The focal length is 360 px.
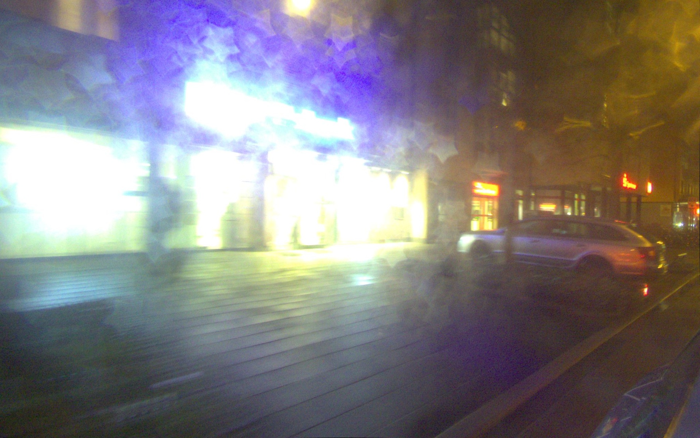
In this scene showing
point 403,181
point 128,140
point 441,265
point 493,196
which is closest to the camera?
point 441,265

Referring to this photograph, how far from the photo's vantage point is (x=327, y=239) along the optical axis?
11714mm

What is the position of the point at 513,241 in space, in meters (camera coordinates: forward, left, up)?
(7.71, -3.58, -0.55)

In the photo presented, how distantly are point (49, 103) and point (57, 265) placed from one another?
3.38 m

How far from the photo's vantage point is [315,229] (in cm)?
1148

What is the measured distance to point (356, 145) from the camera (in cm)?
1354

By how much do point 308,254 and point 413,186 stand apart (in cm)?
722

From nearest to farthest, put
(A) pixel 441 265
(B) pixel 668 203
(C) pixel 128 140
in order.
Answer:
1. (A) pixel 441 265
2. (C) pixel 128 140
3. (B) pixel 668 203

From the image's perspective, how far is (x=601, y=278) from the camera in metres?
6.69

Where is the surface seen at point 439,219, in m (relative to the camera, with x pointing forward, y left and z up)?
(18.57, -4.81, -0.23)

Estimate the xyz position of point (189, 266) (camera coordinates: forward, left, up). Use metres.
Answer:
(7.61, 3.28, -1.05)

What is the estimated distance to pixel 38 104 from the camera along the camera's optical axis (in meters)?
7.70

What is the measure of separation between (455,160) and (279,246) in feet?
30.0

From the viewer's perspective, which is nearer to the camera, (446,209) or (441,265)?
(441,265)

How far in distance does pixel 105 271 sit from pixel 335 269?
4518 millimetres

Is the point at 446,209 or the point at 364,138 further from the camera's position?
the point at 446,209

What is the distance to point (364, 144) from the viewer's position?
13.8m

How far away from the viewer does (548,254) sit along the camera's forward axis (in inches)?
349

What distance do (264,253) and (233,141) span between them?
2951 mm

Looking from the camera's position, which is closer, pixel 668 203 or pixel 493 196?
pixel 493 196

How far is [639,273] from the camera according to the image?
25.2 ft

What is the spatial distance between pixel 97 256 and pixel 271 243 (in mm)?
4131

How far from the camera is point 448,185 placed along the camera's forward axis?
52.8 feet
